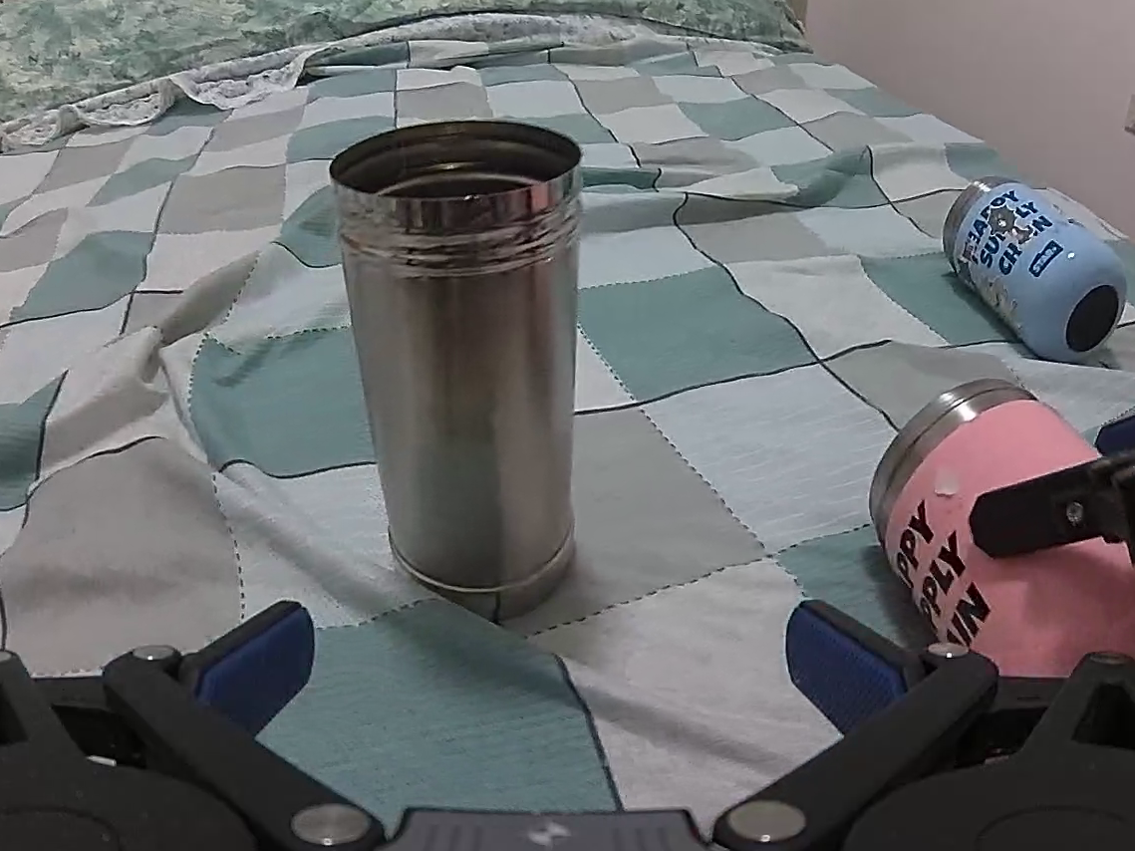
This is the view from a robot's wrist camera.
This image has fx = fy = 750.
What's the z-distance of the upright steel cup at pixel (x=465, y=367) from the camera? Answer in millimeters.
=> 188 mm
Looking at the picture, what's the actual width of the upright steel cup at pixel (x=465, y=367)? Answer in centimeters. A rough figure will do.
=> 6 cm
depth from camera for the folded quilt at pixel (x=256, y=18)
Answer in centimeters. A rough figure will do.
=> 87 cm
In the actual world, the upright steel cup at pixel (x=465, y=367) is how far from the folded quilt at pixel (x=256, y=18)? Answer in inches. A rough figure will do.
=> 38 in
